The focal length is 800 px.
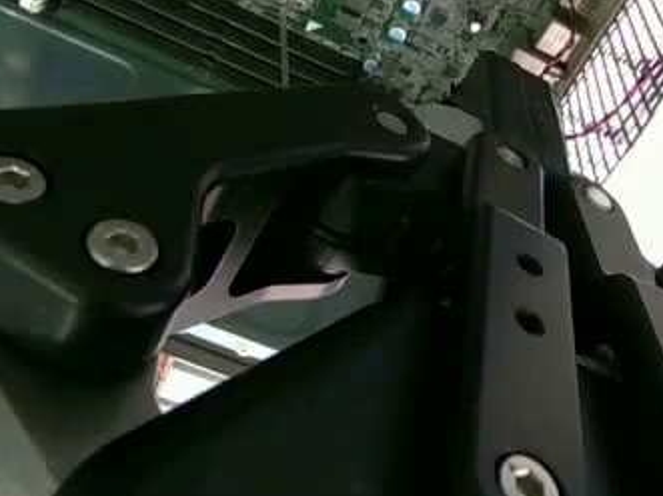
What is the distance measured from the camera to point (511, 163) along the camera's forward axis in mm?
120

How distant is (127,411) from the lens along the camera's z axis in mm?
78

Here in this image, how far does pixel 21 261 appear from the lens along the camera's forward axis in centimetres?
7.4

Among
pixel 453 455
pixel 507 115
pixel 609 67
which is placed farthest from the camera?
pixel 609 67

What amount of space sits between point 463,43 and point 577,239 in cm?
25.8

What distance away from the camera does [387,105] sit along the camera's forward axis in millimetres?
119

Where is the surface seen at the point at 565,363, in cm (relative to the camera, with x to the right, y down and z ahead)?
(2.4, 1.2, 8.1)

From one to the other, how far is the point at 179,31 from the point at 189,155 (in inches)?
11.72

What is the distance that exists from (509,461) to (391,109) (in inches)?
2.53

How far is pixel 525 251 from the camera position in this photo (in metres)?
0.096

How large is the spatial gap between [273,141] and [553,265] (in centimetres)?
3.8

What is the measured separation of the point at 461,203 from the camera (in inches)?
4.23

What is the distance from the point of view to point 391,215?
112 millimetres

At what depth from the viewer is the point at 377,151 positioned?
10.8cm

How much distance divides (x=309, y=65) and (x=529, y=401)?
0.316 m

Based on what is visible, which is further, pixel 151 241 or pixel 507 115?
pixel 507 115

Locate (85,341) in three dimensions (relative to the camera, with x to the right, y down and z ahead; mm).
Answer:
(-21, 8, 75)

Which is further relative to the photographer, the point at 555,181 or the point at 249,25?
the point at 249,25

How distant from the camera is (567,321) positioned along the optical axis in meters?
0.088

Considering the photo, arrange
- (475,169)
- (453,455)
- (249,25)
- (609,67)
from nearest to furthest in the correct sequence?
(453,455) → (475,169) → (609,67) → (249,25)

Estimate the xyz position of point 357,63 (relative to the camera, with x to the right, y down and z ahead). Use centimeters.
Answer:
(1.2, -8.7, 36.8)

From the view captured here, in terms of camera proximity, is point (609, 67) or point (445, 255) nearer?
point (445, 255)

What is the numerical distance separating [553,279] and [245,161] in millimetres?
39
